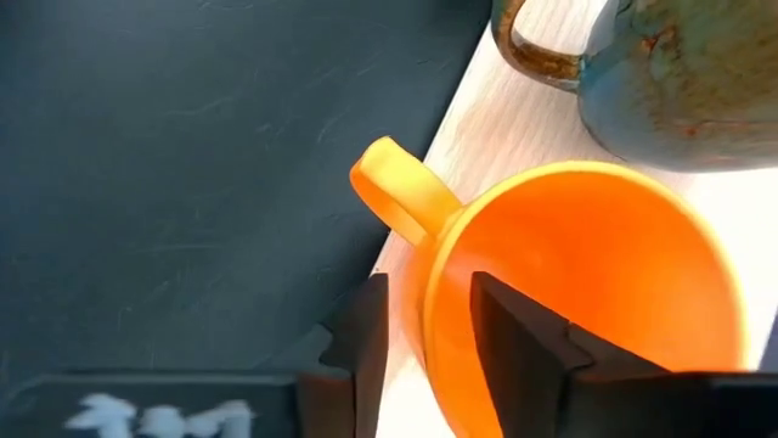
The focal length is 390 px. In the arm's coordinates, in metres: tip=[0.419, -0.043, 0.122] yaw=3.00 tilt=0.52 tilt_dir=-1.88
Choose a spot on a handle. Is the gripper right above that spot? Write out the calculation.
Handle: at (406, 195)
Going straight down, the gripper lands at: (387, 284)
Gap right in the image ≈ -0.004 m
Gap up in the image ≈ 0.028 m
Image right, in the arm's axes = (cos(yaw), sin(yaw)) = (cos(3.00), sin(3.00)) = (-0.990, 0.141)
Image up, in the arm's axes = (-sin(yaw), cos(yaw)) = (-0.141, -0.990)
Move = gap right × image right + gap up × image up = -0.004 × (-0.990, 0.141) + 0.028 × (-0.141, -0.990) = (0.000, -0.028) m
Target = tip + move = (0.419, -0.043) + (0.000, -0.028) = (0.419, -0.071) m
Length of the move = √(0.000² + (-0.028)²) = 0.028 m
Lined up (within 0.02 m)? 0.028 ≥ 0.02, so no
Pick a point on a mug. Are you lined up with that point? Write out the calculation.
Mug: at (623, 242)
Going straight down, the gripper lands at: (387, 284)
Gap right in the image ≈ 0.072 m
Gap up in the image ≈ 0.014 m
Image right, in the arm's axes = (cos(yaw), sin(yaw)) = (cos(3.00), sin(3.00)) = (-0.990, 0.141)
Image up, in the arm's axes = (-sin(yaw), cos(yaw)) = (-0.141, -0.990)
Move = gap right × image right + gap up × image up = 0.072 × (-0.990, 0.141) + 0.014 × (-0.141, -0.990) = (-0.073, -0.004) m
Target = tip + move = (0.419, -0.043) + (-0.073, -0.004) = (0.346, -0.047) m
Length of the move = √((-0.073)² + (-0.004)²) = 0.073 m
Lined up (within 0.02 m)? 0.073 ≥ 0.02, so no
